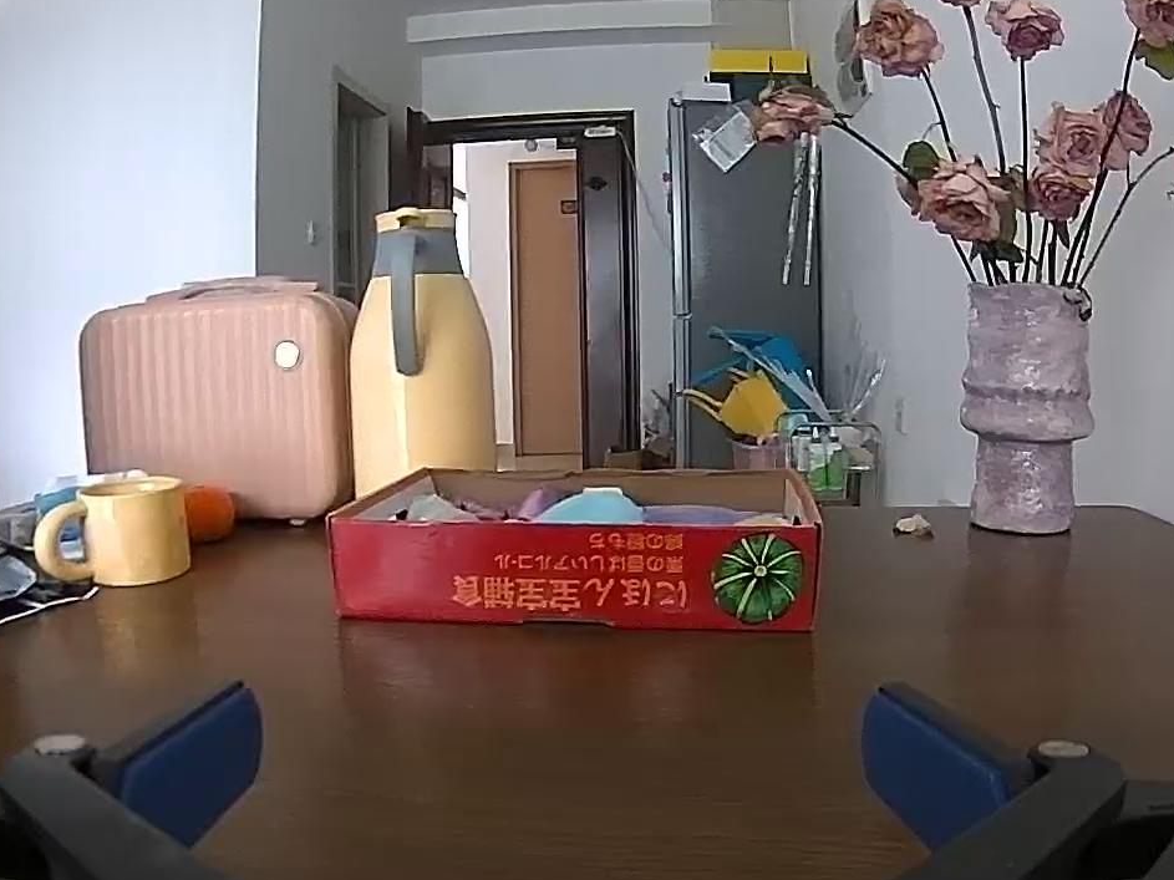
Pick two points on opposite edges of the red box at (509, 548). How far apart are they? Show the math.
Physical span ≈ 31.8 cm
Edge pixels: (330, 547), (819, 551)
Span in pixels = √((819 − 330)² + (551 − 547)²) = 489 px
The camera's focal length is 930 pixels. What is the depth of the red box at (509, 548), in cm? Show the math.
Distance = focal length × physical span ÷ span in pixels = 930 × 31.8 ÷ 489 = 60.5 cm
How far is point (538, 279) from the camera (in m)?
5.319
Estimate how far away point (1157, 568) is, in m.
0.663
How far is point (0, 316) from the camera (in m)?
3.123
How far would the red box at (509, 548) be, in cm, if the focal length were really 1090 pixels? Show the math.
Distance = focal length × physical span ÷ span in pixels = 1090 × 31.8 ÷ 489 = 70.9 cm
